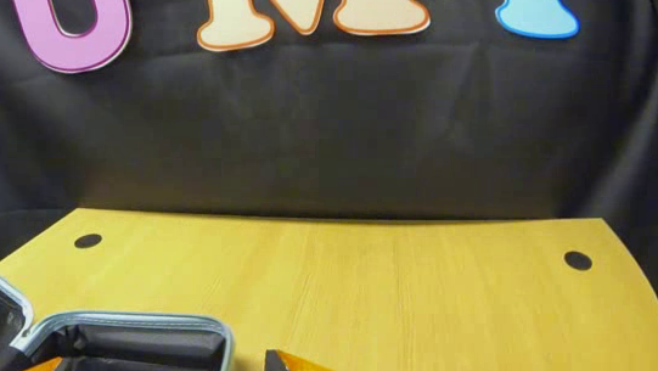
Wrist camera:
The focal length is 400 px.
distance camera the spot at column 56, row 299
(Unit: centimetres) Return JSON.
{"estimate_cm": 42.9}
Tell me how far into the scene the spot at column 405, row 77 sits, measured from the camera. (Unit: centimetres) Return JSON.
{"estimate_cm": 60.5}
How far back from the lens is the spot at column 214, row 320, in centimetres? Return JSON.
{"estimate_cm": 34.4}
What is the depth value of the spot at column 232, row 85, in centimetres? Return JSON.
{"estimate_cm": 59.3}
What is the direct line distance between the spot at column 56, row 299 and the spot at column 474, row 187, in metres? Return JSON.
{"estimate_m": 0.719}
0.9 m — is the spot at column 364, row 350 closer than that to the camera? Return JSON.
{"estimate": true}
